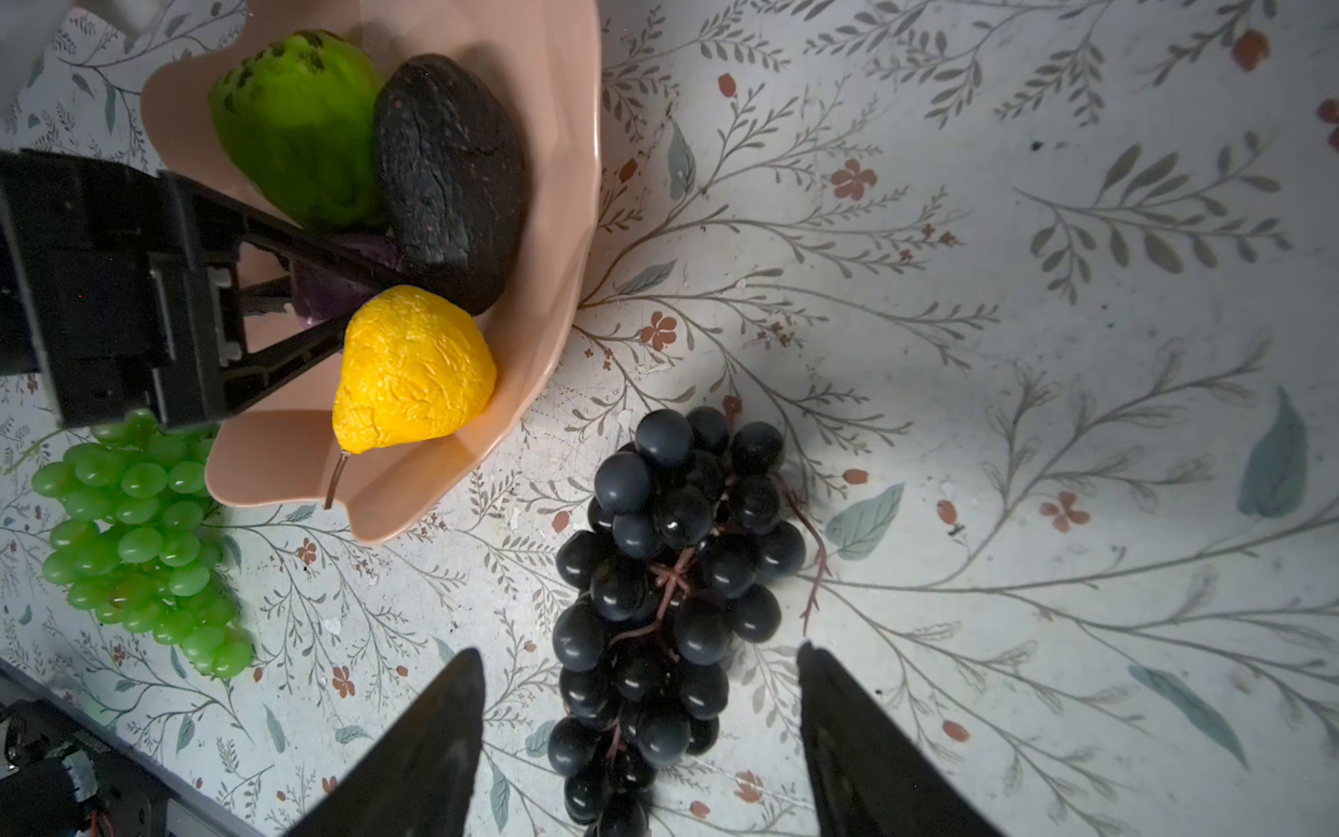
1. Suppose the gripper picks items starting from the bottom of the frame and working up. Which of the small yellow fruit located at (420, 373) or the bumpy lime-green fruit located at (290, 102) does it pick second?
The bumpy lime-green fruit.
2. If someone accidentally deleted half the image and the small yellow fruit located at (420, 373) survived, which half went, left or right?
Right.
